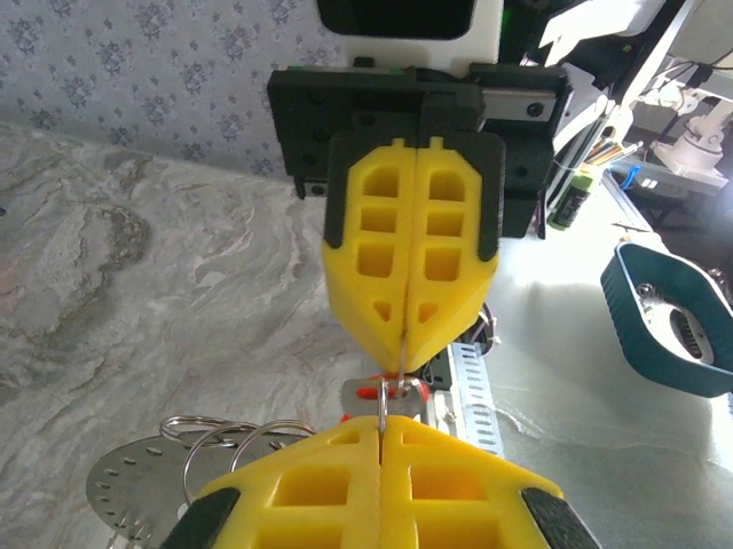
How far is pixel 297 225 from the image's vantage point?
0.635m

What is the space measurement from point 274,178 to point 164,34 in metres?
0.249

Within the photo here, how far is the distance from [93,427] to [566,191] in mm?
744

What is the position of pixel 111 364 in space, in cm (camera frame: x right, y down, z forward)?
(-24.4, 8.4, 41.8)

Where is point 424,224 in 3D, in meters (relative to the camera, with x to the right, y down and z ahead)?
(0.015, -0.014, 0.129)

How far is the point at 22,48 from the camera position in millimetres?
643

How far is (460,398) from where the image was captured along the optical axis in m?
0.495

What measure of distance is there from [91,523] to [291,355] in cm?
21.7

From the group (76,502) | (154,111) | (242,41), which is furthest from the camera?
(154,111)

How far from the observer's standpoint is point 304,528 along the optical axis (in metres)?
0.059

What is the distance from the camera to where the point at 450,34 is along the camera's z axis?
129mm

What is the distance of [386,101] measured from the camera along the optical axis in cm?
14.4

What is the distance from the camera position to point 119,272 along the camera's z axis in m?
0.495

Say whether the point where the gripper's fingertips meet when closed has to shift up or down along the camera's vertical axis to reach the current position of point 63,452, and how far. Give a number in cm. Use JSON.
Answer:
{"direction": "down", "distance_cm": 10.6}

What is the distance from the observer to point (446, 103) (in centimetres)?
13.7

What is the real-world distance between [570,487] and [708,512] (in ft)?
0.523

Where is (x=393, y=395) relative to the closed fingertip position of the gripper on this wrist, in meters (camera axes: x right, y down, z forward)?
(0.005, -0.001, 0.033)

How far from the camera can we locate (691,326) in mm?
666

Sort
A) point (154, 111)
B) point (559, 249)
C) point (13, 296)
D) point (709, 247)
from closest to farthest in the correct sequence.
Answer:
point (13, 296)
point (154, 111)
point (559, 249)
point (709, 247)

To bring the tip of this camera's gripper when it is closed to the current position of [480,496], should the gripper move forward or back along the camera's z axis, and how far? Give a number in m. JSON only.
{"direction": "back", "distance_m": 0.026}

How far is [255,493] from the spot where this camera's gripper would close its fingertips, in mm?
35

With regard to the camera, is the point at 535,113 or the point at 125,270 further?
the point at 125,270

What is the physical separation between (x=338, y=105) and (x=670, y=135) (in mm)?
1441

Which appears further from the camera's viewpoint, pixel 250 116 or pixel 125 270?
pixel 250 116

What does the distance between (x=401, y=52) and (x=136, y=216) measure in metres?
0.516

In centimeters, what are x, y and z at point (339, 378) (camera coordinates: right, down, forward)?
(-3.4, 10.8, 47.2)

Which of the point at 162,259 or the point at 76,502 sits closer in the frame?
the point at 76,502
